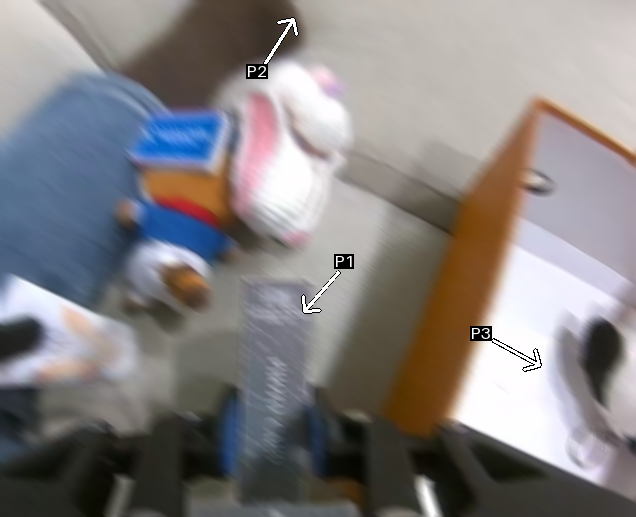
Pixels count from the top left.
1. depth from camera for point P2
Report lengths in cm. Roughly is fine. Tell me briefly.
Looks like 37cm.
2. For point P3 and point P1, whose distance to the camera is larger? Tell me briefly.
Probably point P3.
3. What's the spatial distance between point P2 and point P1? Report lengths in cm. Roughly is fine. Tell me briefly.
Approximately 35cm.
